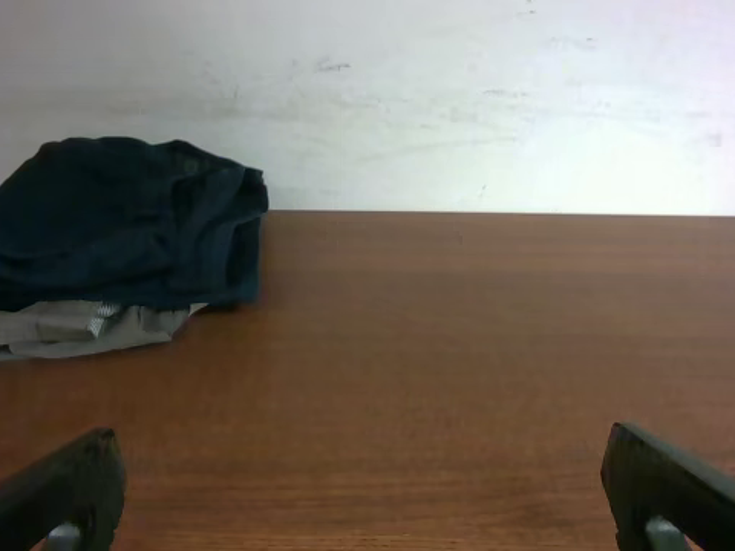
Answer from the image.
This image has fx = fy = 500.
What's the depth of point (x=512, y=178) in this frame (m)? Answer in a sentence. Measured from the camera, point (x=512, y=178) is 0.609 meters away.
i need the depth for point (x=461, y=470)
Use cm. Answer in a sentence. Point (x=461, y=470) is at a depth of 29.4 centimeters.
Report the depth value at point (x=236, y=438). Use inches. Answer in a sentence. The distance from the camera to point (x=236, y=438) is 12.3 inches.
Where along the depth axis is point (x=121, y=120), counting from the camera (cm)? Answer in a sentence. The estimated depth of point (x=121, y=120) from the camera is 58.0 centimeters.
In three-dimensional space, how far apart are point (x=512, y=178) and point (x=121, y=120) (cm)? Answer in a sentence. A straight line from point (x=512, y=178) to point (x=121, y=120) would be 47.1 centimeters long.
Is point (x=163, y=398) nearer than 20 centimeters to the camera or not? No.
